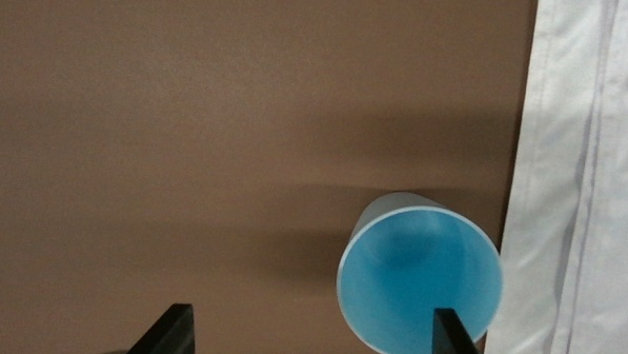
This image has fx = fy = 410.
Question: On a round trip from its current spot to the cup @ (422, 279) and back, does the gripper's outbound leg head left in the camera view?
Answer: No.

Question: Rotate the picture 90 degrees anticlockwise: which edge, top or bottom, is the cloth @ (600, 177) now closer to?
Answer: Top.

